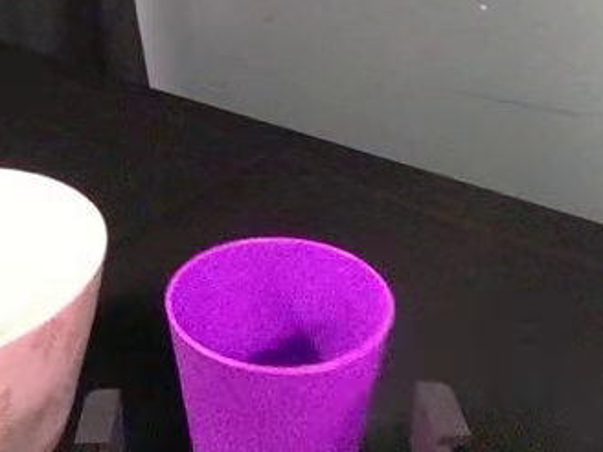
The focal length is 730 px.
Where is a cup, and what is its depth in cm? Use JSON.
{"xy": [282, 322], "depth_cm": 24.2}
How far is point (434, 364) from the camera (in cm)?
30.8
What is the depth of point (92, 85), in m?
0.625
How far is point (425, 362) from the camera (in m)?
0.309
